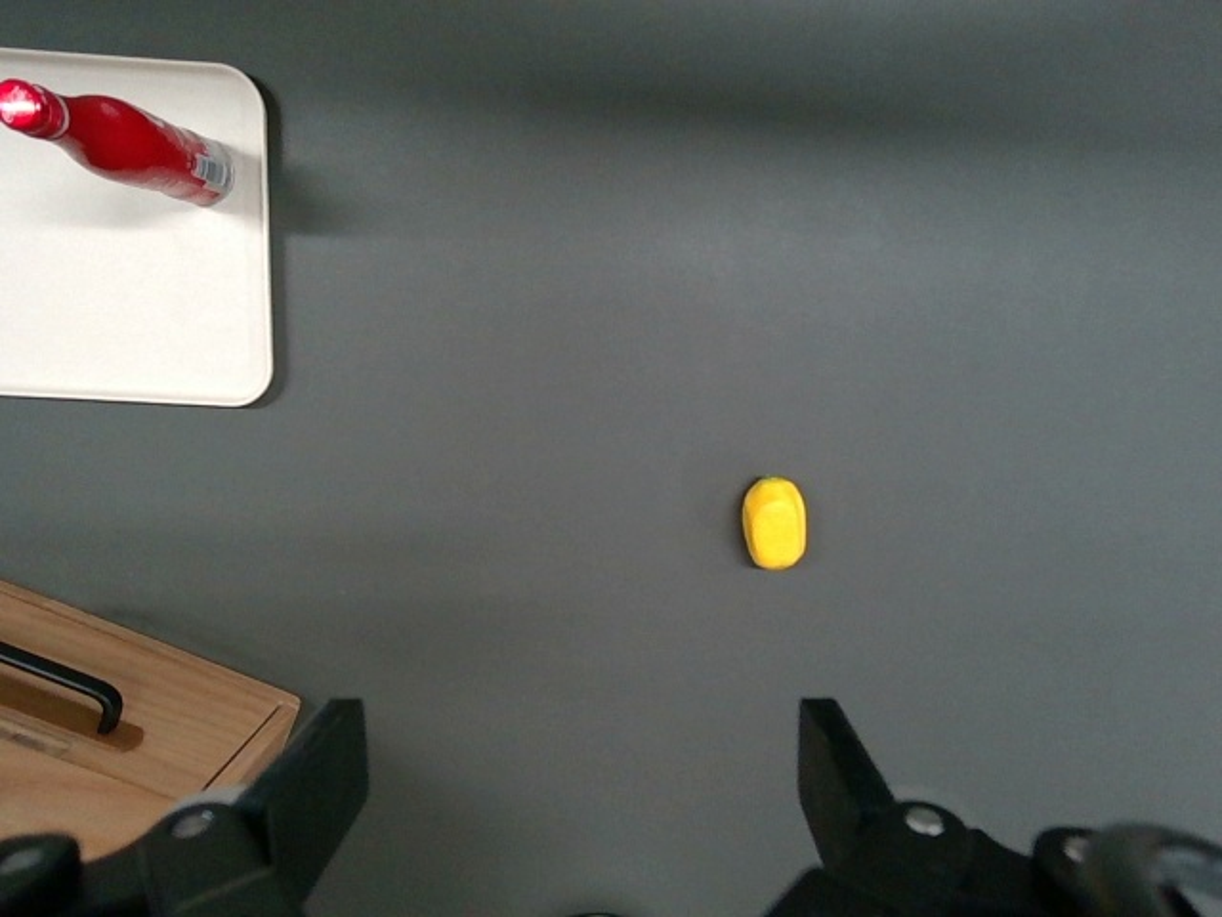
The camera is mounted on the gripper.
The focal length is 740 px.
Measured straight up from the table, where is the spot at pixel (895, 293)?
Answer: approximately 0 mm
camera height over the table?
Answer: approximately 626 mm
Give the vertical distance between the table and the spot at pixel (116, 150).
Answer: approximately 130 mm
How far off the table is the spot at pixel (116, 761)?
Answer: approximately 145 mm
